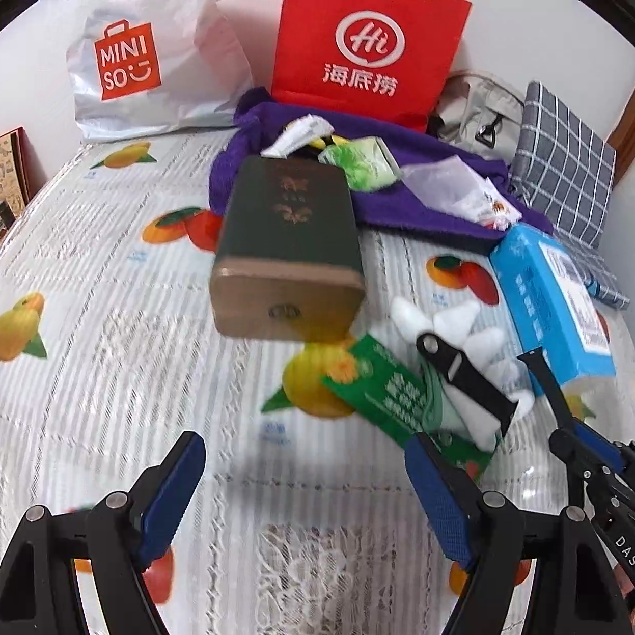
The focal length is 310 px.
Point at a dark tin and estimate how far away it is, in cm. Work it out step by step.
Pixel: (290, 244)
Edge pixels: (217, 245), (361, 255)
Size in the image = sqrt((361 - 217)**2 + (255 - 245)**2) = 144 px
Real size ~ 7.5 cm
Distance = focal length * real size / size in the image = 310 * 7.5 / 144 = 16.1 cm
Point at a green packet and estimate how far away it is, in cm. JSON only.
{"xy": [388, 392], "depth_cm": 18.9}
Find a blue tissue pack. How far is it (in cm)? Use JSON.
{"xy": [555, 301], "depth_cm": 19.3}
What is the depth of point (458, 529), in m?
0.066
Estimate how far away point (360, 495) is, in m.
0.163
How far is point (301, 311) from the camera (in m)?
0.170
